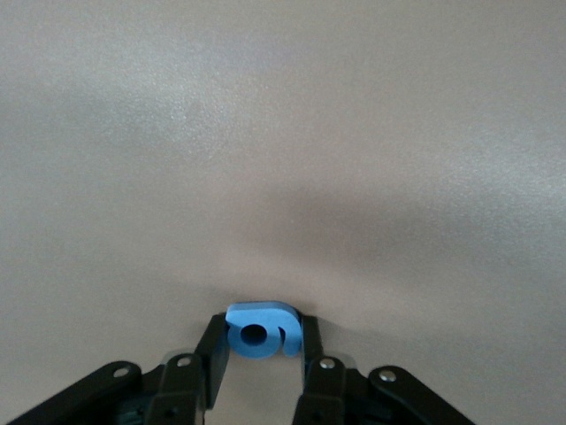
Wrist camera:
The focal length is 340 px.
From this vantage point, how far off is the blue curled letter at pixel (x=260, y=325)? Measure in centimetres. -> 15.7 centimetres
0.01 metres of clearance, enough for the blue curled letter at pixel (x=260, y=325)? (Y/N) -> N
